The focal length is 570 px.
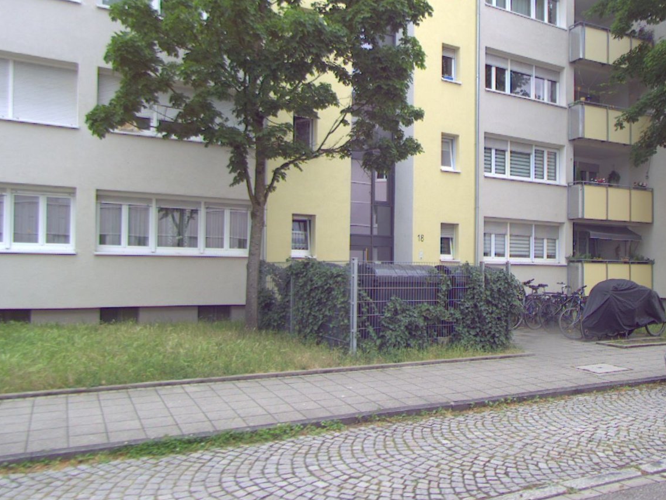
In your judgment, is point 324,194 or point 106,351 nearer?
point 106,351

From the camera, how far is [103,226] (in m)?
14.5

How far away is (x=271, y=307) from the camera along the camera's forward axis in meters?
11.7

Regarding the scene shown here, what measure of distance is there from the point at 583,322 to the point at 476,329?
325cm

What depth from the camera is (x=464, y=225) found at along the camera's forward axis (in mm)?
18321

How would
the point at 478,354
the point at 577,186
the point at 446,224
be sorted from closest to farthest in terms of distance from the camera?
the point at 478,354 < the point at 446,224 < the point at 577,186

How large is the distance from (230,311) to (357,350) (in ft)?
24.3

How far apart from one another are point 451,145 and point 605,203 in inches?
258

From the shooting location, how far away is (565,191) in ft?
66.0

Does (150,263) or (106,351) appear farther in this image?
(150,263)

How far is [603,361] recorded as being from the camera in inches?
334

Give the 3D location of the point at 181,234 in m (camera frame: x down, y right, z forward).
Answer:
(-0.37, -3.83, 15.16)

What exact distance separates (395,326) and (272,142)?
3.86 metres

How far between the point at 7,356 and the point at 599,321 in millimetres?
10167

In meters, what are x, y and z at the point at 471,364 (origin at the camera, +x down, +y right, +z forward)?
(1.63, 2.05, 8.33)

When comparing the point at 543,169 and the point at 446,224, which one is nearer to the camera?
the point at 446,224

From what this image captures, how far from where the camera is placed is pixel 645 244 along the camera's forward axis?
69.0 ft

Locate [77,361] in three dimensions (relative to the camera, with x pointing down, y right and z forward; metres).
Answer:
(1.28, -3.04, 7.23)

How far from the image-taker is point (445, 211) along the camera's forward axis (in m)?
18.0

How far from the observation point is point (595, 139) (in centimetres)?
2085

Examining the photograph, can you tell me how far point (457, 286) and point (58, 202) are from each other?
9.69 meters

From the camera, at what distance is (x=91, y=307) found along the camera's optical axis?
46.1 feet

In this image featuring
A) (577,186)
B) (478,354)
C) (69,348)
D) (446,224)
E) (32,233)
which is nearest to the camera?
(69,348)
